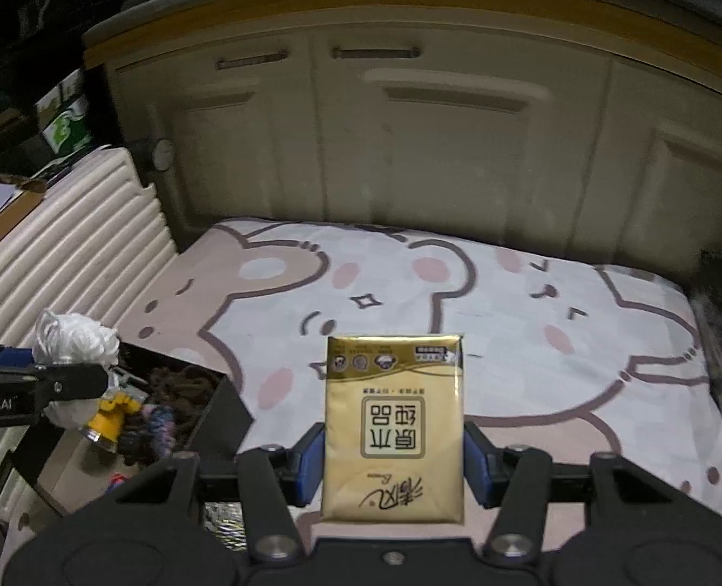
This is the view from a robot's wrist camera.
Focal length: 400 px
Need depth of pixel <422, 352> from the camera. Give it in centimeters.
14 cm

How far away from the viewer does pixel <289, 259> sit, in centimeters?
53 cm

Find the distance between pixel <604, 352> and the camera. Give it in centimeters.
38 cm

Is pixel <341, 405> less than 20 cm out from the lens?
yes

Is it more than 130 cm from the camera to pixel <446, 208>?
no

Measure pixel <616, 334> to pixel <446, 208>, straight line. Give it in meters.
0.27 m

